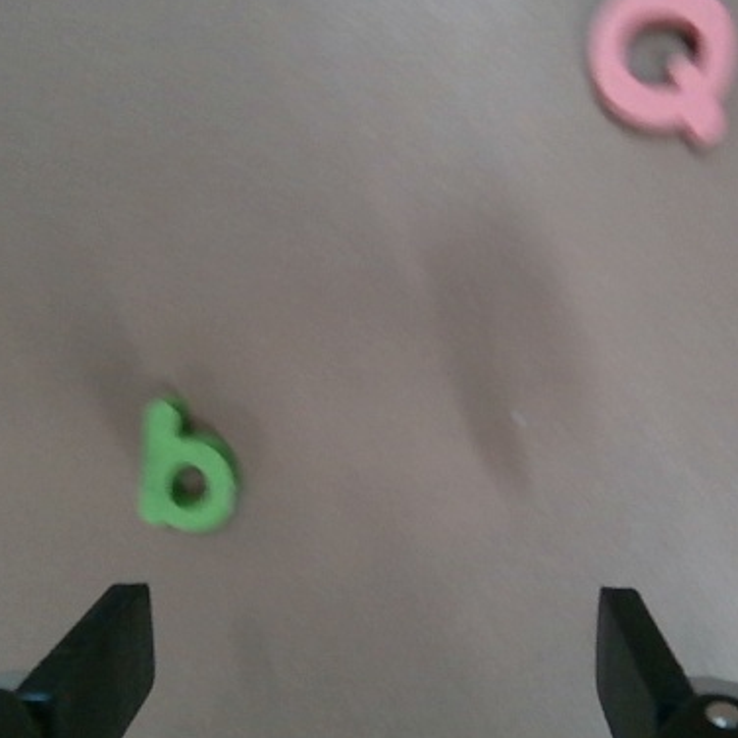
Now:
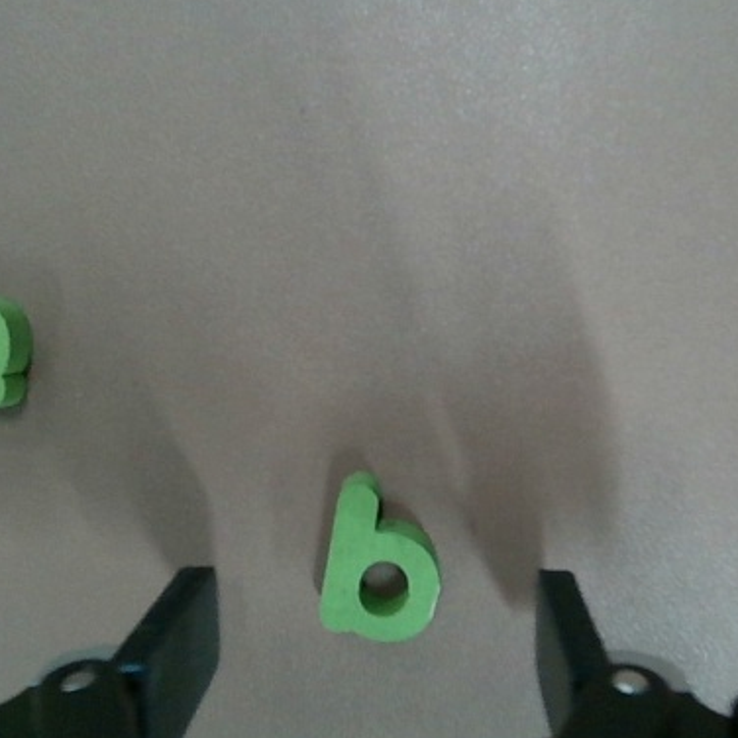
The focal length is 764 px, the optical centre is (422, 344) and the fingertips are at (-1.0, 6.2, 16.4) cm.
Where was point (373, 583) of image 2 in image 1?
[185, 485]
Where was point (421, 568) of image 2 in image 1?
[218, 469]
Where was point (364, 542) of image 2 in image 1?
[169, 449]
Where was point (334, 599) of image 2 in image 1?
[149, 497]
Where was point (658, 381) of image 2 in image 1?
[399, 308]
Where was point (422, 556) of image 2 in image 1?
[218, 459]
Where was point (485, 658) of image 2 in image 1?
[281, 544]
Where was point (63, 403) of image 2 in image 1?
out of view
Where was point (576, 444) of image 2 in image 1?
[337, 366]
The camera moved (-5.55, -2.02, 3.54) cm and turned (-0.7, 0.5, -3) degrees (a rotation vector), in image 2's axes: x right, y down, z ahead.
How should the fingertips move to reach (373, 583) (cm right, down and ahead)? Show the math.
Match in image 1: (185, 485)
Lens distortion: small
Without the rotation = (185, 485) rotated by (0.7, -0.5, 3) degrees = (171, 463)
Disparity in x = 171 − 373 = -202 px
Pixels from centre = 171 − 422 = -251 px
Depth = (focal length × move right − pixels from centre × move ahead) / disparity = (764 × (-5.55) − (-251) × 3.54) / (-202) = (-4240.2 − (-888.54)) / (-202) = -3351.66 / (-202) = 16.6 cm
Right of the camera = (x − centre x) × depth / focal length = (373 − 422) × 16.6 / 764 = -1.1 cm
Down from the camera = (y − centre y) × depth / focal length = (583 − 344) × 16.6 / 764 = 5.2 cm
Offset = (right, down, depth) − fingertips = (-1.1, 5.2, 16.6) − (-1.0, 6.2, 16.4) = (-0.1, -1.0, 0.2) cm
Would the fingertips close on that exact spot? yes
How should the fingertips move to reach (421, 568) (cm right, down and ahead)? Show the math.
Match in image 1: (218, 469)
Lens distortion: small
Without the rotation = (218, 469) rotated by (0.7, -0.5, 3) degrees = (205, 449)
Disparity in x = 205 − 421 = -216 px
Pixels from centre = 205 − 422 = -217 px
Depth = (focal length × move right − pixels from centre × move ahead) / disparity = (764 × (-5.55) − (-217) × 3.54) / (-216) = (-4240.2 − (-768.18)) / (-216) = -3472.02 / (-216) = 16.1 cm
Right of the camera = (x − centre x) × depth / focal length = (421 − 422) × 16.1 / 764 = 0.0 cm
Down from the camera = (y − centre y) × depth / focal length = (568 − 344) × 16.1 / 764 = 4.7 cm
Offset = (right, down, depth) − fingertips = (0.0, 4.7, 16.1) − (-1.0, 6.2, 16.4) = (1.0, -1.5, -0.3) cm
Would the fingertips close on that exact spot? maybe
